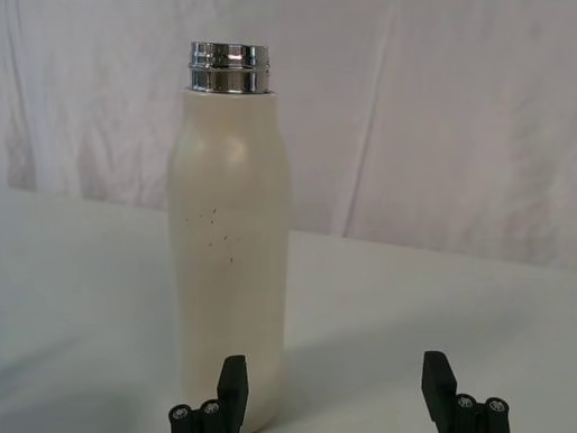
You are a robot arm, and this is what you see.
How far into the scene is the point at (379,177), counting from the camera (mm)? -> 582
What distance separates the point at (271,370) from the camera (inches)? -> 10.8
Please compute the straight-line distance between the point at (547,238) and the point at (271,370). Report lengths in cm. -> 45.1
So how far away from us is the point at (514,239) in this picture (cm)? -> 56.4
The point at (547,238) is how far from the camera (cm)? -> 55.3
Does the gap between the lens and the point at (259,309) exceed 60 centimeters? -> Nope.
